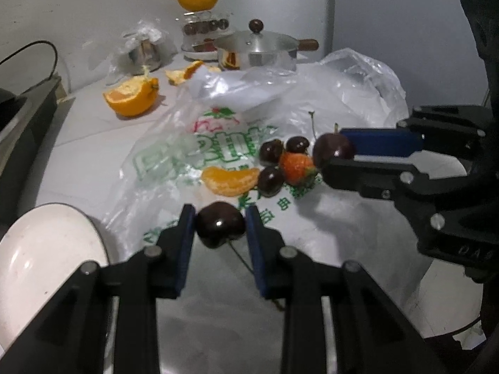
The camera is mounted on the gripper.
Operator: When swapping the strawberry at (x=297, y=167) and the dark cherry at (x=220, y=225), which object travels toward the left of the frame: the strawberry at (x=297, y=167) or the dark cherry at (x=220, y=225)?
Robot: the strawberry
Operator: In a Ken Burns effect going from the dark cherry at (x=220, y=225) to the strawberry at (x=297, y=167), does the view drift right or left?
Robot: right
